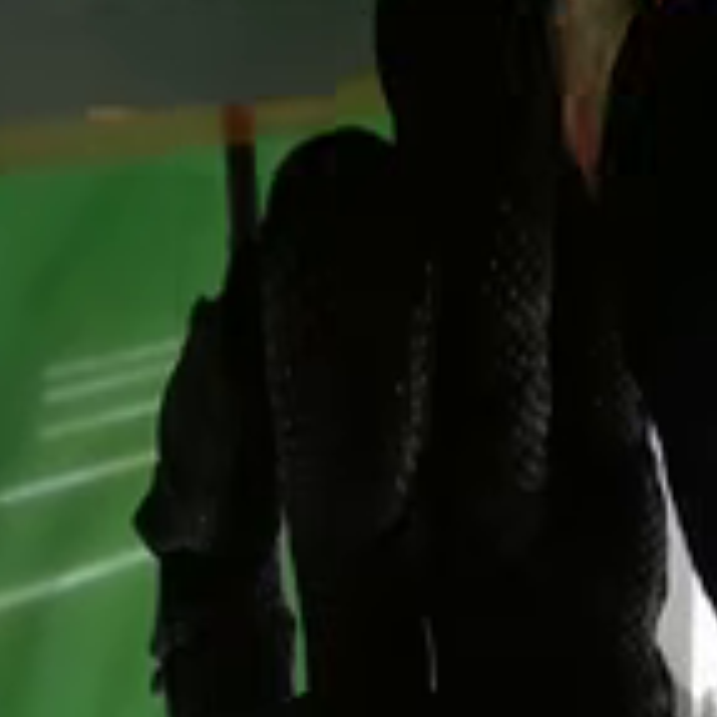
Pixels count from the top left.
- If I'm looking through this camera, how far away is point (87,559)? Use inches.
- 47.1in
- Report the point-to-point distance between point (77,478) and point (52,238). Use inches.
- 10.5in
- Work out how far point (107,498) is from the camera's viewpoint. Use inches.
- 47.4in
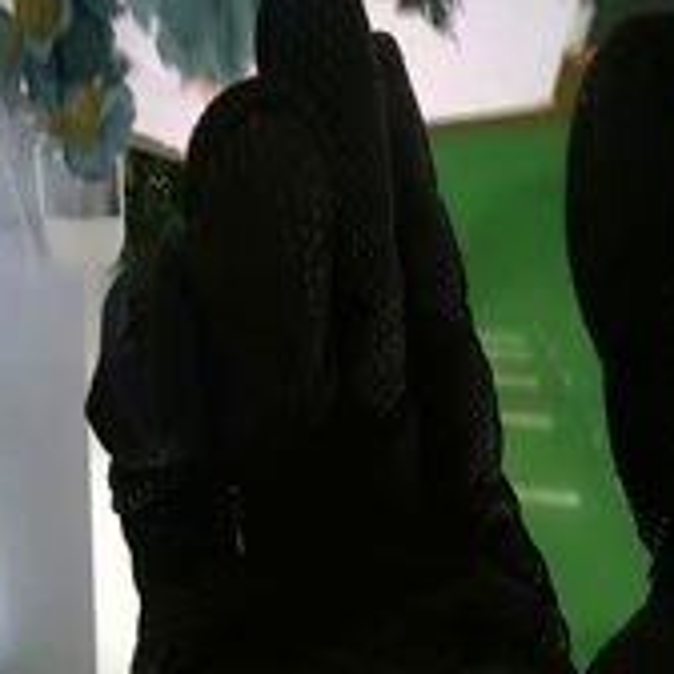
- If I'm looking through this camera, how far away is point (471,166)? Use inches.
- 44.9in
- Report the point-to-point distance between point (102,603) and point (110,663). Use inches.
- 9.2in
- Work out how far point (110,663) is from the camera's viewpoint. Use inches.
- 107.0in
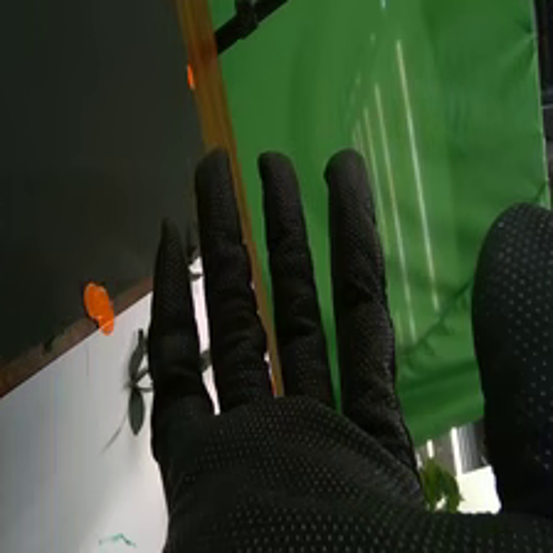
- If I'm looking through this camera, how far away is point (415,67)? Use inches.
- 45.9in
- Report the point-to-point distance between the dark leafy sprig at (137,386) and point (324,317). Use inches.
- 45.9in
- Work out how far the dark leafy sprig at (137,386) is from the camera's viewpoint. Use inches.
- 7.4in
